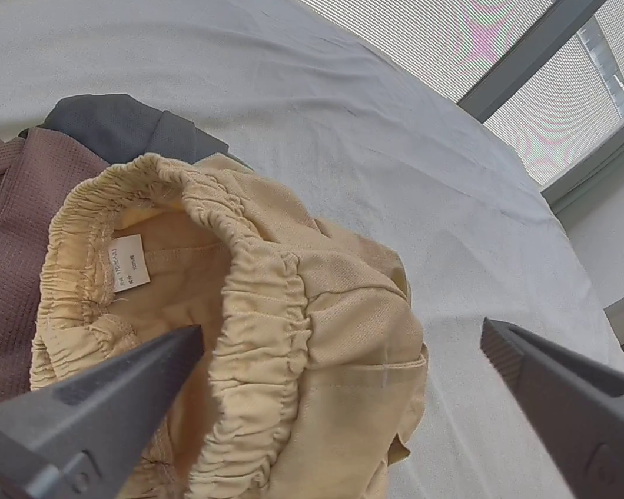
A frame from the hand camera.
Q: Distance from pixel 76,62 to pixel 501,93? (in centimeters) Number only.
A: 153.3
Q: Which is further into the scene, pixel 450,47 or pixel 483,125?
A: pixel 483,125
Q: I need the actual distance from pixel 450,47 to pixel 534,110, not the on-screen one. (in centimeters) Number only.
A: 60.6
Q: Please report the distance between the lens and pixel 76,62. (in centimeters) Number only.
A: 23.0
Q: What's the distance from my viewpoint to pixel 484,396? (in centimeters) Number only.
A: 34.0
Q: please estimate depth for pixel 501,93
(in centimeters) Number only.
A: 112.5
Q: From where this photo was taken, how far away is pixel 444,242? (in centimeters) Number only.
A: 45.8
